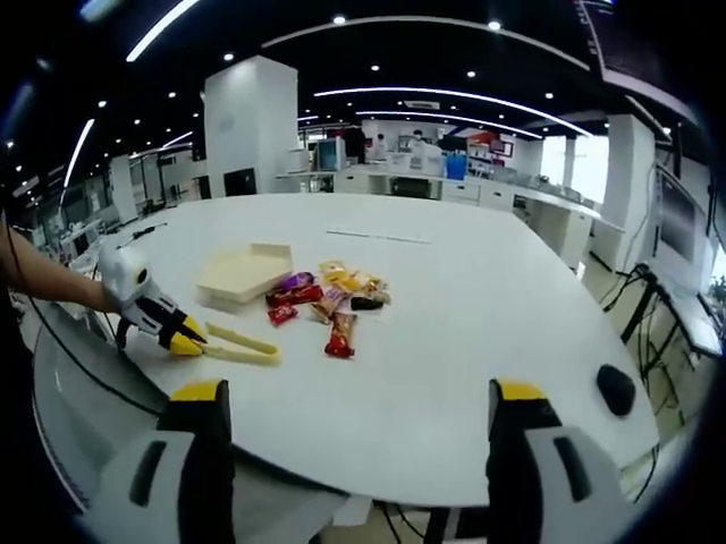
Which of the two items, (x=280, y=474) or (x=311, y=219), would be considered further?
(x=311, y=219)

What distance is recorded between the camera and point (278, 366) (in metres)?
0.266

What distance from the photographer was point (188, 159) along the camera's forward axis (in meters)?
4.331

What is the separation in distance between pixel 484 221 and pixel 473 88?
4.868m

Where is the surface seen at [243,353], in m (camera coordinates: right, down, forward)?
(-0.153, 0.099, 0.278)

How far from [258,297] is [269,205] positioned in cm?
79.2

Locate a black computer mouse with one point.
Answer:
[616, 390]

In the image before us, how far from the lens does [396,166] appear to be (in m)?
2.292

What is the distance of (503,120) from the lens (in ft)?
14.608

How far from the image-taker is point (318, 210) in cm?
91.2

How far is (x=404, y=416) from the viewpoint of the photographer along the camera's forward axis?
20.9cm

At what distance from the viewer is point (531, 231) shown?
0.756 metres

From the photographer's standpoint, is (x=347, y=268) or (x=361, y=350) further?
(x=347, y=268)

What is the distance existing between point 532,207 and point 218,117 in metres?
4.491

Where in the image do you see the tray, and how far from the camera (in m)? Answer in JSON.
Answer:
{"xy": [243, 273], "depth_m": 0.452}

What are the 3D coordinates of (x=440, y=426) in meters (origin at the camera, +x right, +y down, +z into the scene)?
(0.082, 0.149, 0.195)

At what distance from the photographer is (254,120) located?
2336mm

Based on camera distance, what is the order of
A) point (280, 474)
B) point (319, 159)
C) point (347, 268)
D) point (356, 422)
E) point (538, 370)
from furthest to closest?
1. point (319, 159)
2. point (347, 268)
3. point (538, 370)
4. point (356, 422)
5. point (280, 474)

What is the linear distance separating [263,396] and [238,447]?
0.069 metres
